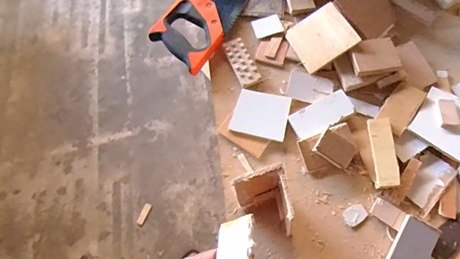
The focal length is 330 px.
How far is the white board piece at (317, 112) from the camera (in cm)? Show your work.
Opposite edges: (293, 130), (350, 100)
Real size ≈ 10.3 cm
Size in the image = √((350 − 293)² + (130 − 100)²) = 64 px
Distance from the camera = focal length × real size / size in the image = 330 × 10.3 / 64 = 53.1 cm
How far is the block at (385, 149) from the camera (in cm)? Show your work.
Opposite edges: (379, 118), (388, 188)
Real size ≈ 10.7 cm
Size in the image = √((388 − 379)² + (188 − 118)²) = 71 px
Distance from the camera = focal length × real size / size in the image = 330 × 10.7 / 71 = 49.7 cm
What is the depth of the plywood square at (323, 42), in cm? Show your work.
Opposite edges: (297, 56), (348, 21)
Real size ≈ 10.9 cm
Size in the image = √((348 − 297)² + (56 − 21)²) = 62 px
Distance from the camera = focal length × real size / size in the image = 330 × 10.9 / 62 = 58.0 cm
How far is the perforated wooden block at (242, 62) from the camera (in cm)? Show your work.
Opposite edges: (230, 40), (253, 85)
Real size ≈ 8.9 cm
Size in the image = √((253 − 230)² + (85 − 40)²) = 51 px
Distance from the camera = focal length × real size / size in the image = 330 × 8.9 / 51 = 57.6 cm
